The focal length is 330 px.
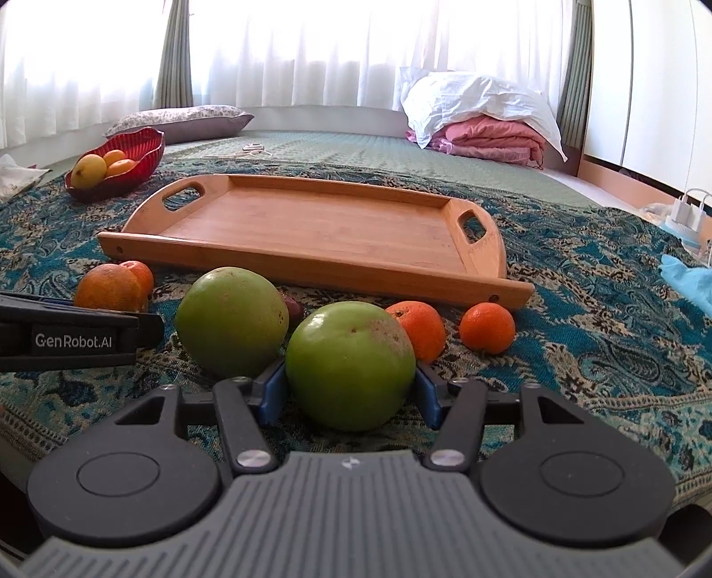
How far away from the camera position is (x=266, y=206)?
383 millimetres

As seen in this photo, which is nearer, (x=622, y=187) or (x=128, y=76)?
(x=622, y=187)

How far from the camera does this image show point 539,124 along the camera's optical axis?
117.4 centimetres

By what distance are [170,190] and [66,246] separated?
0.481 ft

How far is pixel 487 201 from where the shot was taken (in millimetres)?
573

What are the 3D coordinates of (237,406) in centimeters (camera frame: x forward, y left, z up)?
(7.8, 3.0, -3.2)

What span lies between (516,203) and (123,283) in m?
0.630

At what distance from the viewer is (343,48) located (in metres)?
1.404

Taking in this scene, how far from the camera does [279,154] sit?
2.799 ft

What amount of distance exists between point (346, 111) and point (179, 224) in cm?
152.2

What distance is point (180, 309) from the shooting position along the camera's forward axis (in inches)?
5.75

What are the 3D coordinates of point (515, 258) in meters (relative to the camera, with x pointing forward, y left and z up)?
(0.324, -0.174, 0.027)

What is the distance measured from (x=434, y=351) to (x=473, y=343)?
0.104 feet

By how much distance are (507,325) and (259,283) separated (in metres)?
0.141

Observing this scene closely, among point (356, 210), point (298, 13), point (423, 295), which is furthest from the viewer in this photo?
point (298, 13)

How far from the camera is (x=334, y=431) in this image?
140 mm

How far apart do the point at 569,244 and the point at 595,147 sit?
4.456 ft

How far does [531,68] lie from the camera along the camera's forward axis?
132.9 cm

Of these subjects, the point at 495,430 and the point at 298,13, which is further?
the point at 298,13

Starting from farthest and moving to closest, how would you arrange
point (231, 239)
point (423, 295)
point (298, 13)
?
1. point (298, 13)
2. point (231, 239)
3. point (423, 295)

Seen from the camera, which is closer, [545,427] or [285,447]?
[545,427]

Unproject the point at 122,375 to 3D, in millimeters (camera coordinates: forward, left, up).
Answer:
(145, 126, -50)

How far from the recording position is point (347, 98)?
1538 mm
